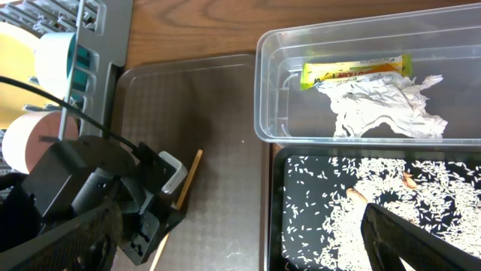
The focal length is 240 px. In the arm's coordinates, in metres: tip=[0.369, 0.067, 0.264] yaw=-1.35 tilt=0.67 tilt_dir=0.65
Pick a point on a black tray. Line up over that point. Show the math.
Black tray: pixel (273, 257)
Where the gripper would land: (298, 190)
Error right in the picture ≈ -0.035 m
Error up in the picture ≈ -0.089 m
Picture right, in the arm's axes = (cos(yaw), sin(yaw)) = (cos(-1.35), sin(-1.35)) = (0.219, -0.976)
Picture up, in the arm's axes = (-sin(yaw), cos(yaw)) = (0.976, 0.219)
Move = error right × picture right + error up × picture up = -0.035 × (0.219, -0.976) + (-0.089) × (0.976, 0.219) = (-0.095, 0.015) m
Target = tip + move = (0.369, 0.067) + (-0.095, 0.015) = (0.274, 0.082) m
Length of the move = √((-0.095)² + 0.015²) = 0.096 m
Already lined up (within 0.02 m)? 0.096 ≥ 0.02, so no
